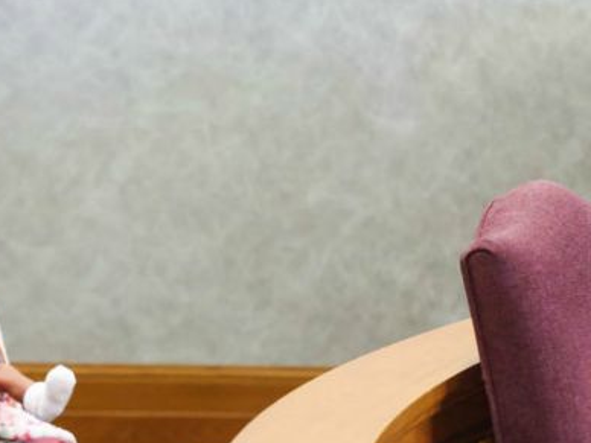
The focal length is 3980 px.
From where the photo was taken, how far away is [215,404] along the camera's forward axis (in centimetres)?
985

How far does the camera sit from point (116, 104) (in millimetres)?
9808

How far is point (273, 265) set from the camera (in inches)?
389

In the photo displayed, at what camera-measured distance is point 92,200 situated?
32.3 feet

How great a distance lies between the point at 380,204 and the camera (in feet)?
32.4

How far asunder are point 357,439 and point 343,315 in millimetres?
6263

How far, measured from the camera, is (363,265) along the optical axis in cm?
990

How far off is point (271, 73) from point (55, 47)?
0.53 metres

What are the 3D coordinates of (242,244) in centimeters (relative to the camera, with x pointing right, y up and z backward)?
(-13, -6, -986)

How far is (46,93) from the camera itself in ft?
32.2

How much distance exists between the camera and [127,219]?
9.85m

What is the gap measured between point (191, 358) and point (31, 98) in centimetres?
76

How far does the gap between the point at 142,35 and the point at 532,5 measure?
0.96 m

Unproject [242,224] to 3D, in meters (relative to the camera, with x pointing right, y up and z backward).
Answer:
(-0.13, -0.01, -9.85)

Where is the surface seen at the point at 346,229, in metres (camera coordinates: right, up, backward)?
(0.13, -0.02, -9.87)

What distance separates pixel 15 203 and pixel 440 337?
5.33 meters

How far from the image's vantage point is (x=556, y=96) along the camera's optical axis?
9.84 metres

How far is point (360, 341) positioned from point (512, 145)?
0.62 m
